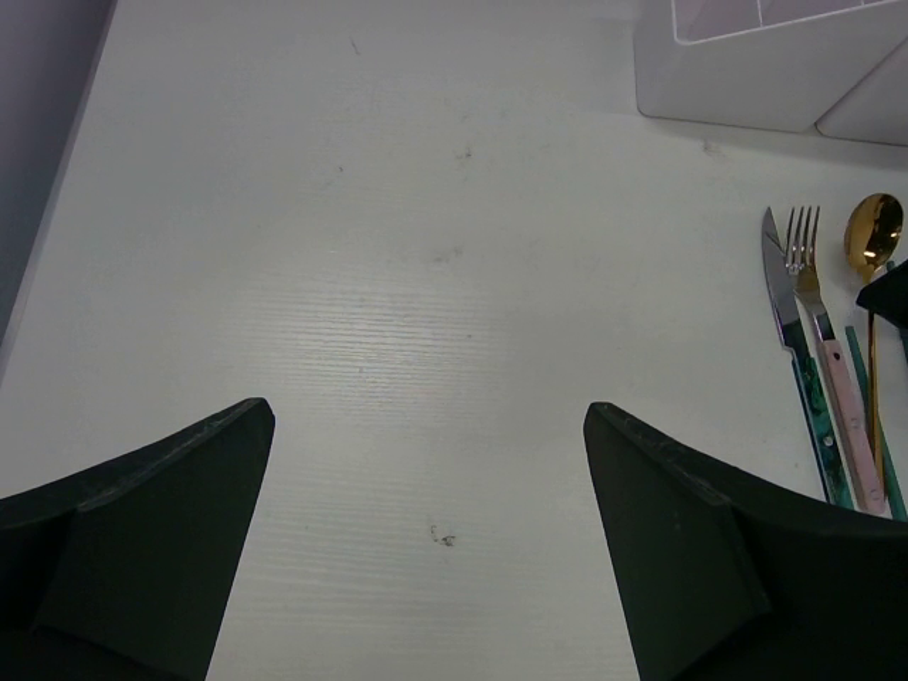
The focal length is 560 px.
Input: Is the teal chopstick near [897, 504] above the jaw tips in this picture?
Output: No
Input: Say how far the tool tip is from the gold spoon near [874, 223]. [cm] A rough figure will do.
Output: 39 centimetres
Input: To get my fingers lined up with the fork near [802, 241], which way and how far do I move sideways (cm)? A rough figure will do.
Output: Right: 27 centimetres
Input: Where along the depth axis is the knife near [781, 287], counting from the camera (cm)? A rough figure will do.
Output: 39 centimetres
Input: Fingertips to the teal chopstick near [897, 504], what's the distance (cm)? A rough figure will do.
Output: 36 centimetres
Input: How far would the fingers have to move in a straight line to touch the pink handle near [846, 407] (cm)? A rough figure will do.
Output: 34 centimetres
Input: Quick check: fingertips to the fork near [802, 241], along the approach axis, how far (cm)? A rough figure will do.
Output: 24 centimetres
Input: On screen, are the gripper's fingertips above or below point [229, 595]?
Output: Above
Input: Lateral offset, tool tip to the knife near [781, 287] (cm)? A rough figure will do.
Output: Right: 24 centimetres
